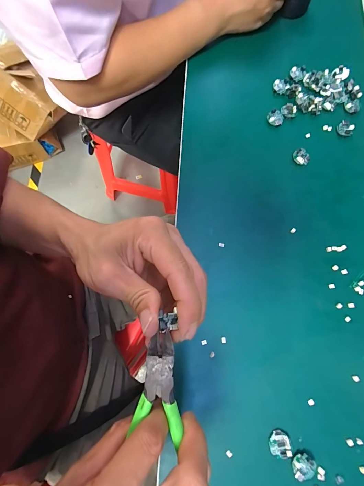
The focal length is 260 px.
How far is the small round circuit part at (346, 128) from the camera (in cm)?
38.9
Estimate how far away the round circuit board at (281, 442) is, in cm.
28.7
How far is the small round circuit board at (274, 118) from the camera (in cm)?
39.4
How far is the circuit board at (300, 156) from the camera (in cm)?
37.8
